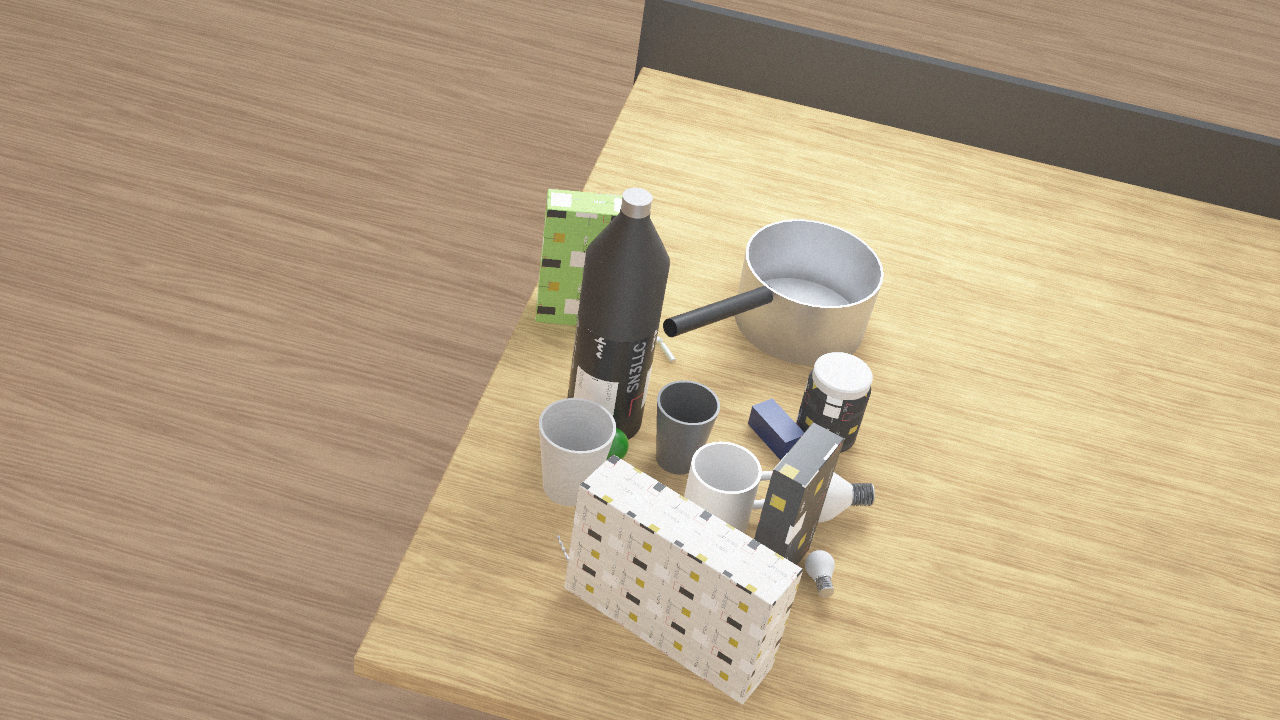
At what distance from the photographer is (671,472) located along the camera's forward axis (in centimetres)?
158.3

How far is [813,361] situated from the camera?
1.742m

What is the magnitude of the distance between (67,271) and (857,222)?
5.953 ft

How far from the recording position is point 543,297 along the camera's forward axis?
5.625ft

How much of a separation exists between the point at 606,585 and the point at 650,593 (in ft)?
0.183

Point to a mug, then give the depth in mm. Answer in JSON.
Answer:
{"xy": [726, 475], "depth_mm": 1549}

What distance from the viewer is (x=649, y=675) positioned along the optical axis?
138.4cm

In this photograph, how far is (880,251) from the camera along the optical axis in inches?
76.22

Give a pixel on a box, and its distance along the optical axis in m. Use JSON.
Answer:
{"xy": [568, 249], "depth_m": 1.666}

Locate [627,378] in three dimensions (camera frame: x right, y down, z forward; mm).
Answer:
(-13, 20, 1539)

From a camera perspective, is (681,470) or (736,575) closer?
(736,575)

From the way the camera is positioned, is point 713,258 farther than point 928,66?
No

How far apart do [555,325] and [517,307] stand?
4.489ft

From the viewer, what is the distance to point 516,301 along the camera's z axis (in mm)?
3112

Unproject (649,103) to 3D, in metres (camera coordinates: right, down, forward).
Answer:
(0.014, -0.382, 2.135)

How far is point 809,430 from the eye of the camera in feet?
4.643

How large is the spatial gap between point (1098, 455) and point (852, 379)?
0.338 metres

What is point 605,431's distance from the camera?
4.969 feet

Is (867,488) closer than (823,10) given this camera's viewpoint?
Yes
